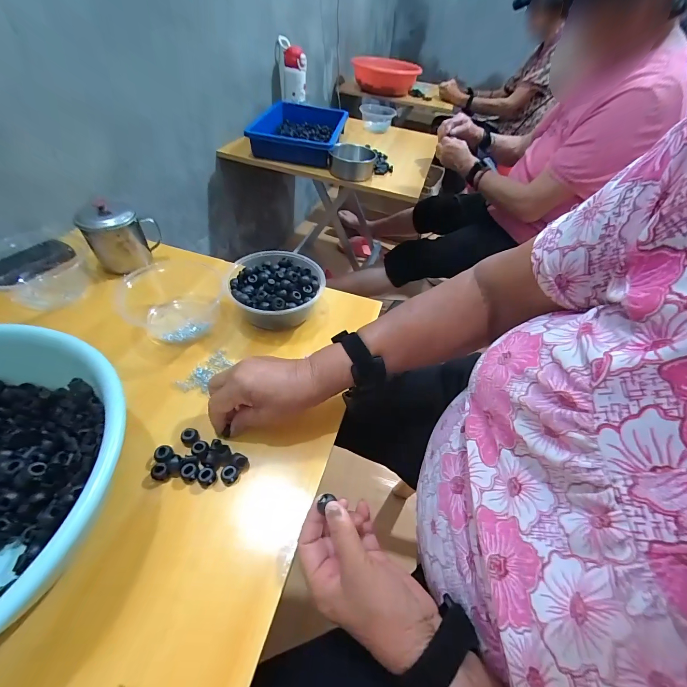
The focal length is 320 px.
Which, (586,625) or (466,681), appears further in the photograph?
(466,681)

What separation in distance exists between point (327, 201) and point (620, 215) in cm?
104.7

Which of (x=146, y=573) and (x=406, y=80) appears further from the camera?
(x=406, y=80)

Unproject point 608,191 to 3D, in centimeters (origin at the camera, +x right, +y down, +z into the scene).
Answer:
(18.1, -10.4, 21.8)

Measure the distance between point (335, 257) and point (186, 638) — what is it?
144.2 centimetres

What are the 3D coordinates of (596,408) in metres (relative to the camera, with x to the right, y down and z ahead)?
(0.135, 0.035, 0.169)

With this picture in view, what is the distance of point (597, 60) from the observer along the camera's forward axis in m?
0.751

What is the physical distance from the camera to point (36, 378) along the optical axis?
345mm

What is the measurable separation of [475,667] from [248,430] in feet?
0.897

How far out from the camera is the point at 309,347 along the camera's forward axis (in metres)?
0.478

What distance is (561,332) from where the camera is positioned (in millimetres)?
215

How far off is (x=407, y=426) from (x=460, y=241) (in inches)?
27.12

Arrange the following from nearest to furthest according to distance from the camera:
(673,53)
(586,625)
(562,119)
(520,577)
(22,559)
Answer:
1. (586,625)
2. (520,577)
3. (22,559)
4. (673,53)
5. (562,119)

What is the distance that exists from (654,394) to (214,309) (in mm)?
461

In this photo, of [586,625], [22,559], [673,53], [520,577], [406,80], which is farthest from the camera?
[406,80]

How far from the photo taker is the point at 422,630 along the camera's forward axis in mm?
224

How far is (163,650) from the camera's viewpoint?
10.03 inches

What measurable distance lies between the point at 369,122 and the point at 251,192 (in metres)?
0.510

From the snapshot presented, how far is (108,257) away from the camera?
51.5cm

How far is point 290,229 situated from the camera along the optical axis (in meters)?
1.519

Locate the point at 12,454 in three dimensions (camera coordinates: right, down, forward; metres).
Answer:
(-0.325, 0.110, 0.318)

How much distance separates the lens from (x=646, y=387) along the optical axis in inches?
5.95

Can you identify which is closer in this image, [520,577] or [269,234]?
[520,577]
